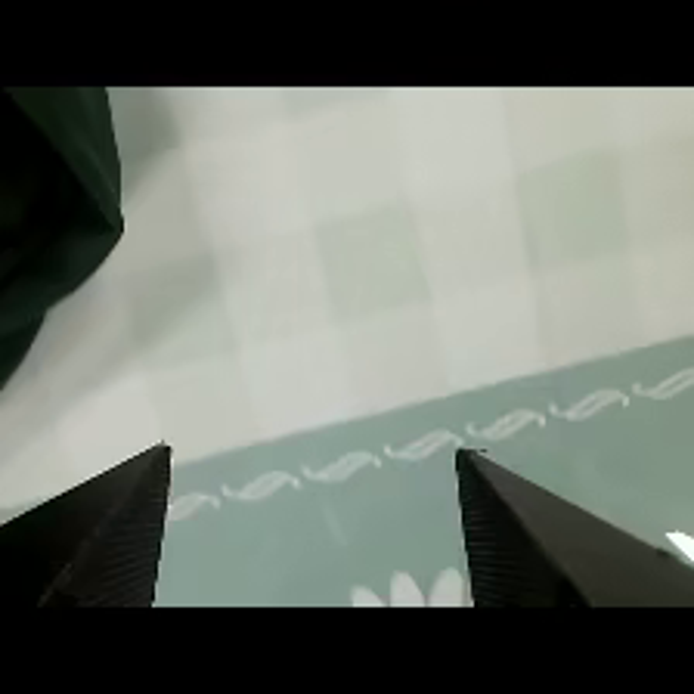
**What's the distance to pixel column 621, row 150 from the camera position?**
10.8 inches

**How much distance lies between pixel column 249, row 165 and pixel column 546, row 311, point to point?**
5.0 inches

**Can you tell how far pixel column 546, row 311 is from the camera?**
11.5 inches

**How far off is pixel column 404, row 150 from pixel column 311, row 537?**
6.4 inches

**What's the length of the vector from pixel column 85, row 450 to pixel column 261, row 339?**
3.4 inches

**which one is more distant pixel column 249, row 165 or pixel column 311, row 537**
pixel column 311, row 537

**Find the distance between pixel column 261, row 339 and the camera.**
11.5 inches

